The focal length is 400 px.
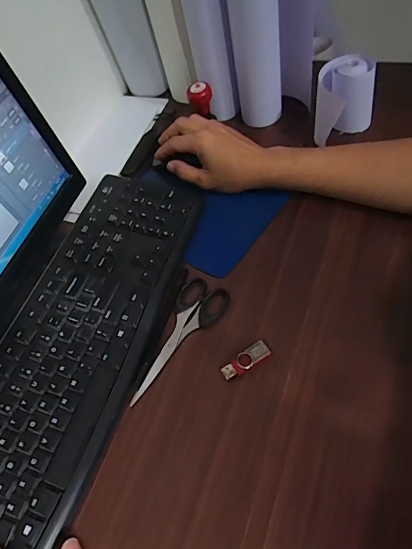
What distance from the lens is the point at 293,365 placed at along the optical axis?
39.8 centimetres

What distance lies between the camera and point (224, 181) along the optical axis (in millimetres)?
510

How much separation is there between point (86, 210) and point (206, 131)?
0.615ft

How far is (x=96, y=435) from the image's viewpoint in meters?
0.39

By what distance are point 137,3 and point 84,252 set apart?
0.37 m

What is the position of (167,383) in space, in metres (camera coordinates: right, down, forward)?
(-0.039, 0.111, 0.407)

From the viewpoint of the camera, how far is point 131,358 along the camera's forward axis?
41.7 cm

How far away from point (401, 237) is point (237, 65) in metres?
0.31

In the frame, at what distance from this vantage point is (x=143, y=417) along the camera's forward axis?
1.301 feet

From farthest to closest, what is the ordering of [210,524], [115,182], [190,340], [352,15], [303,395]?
1. [352,15]
2. [115,182]
3. [190,340]
4. [303,395]
5. [210,524]

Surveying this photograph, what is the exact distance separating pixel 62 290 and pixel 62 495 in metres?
0.21

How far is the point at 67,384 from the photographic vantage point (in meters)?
0.41

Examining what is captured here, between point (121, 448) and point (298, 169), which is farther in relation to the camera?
point (298, 169)

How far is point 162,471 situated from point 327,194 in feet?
1.18

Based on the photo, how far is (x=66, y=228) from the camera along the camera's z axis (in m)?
0.56

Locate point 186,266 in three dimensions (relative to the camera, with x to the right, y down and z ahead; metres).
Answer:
(-0.023, -0.010, 0.478)

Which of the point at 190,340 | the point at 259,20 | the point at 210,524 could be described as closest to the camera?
the point at 210,524

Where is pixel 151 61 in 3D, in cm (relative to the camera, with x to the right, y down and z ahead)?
(-8.7, -34.1, 64.2)

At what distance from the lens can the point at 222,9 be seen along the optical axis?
1.579 ft

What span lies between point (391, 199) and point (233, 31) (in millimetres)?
283

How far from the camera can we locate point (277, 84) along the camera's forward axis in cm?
55.8

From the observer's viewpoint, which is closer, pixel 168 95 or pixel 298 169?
pixel 298 169

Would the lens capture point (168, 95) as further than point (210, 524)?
Yes
